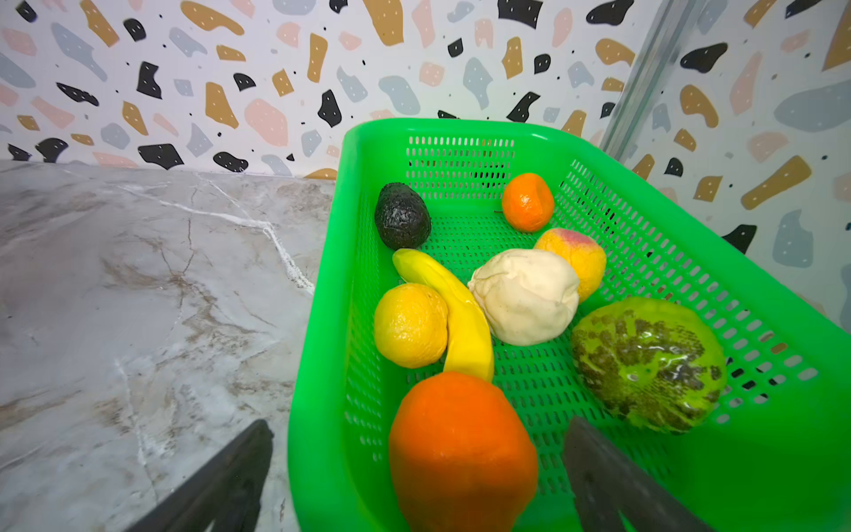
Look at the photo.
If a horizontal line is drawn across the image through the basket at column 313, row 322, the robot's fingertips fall below it.
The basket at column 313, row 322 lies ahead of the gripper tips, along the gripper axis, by 4.6 cm.
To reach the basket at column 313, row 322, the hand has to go left.
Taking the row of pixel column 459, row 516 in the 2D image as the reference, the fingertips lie above it.
